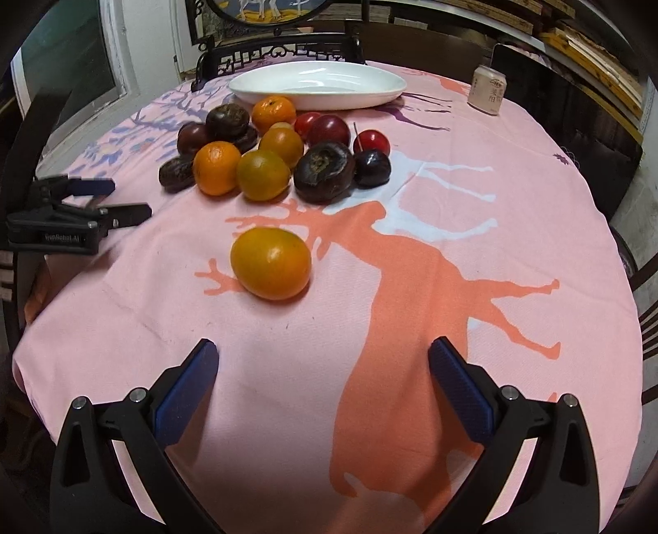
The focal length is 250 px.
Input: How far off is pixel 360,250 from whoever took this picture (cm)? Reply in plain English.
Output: 14.4 cm or so.
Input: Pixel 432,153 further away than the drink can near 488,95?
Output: no
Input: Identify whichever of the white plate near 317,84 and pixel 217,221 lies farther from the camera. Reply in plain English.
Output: Looks like the white plate near 317,84.
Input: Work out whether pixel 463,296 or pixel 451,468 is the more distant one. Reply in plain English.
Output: Pixel 463,296.
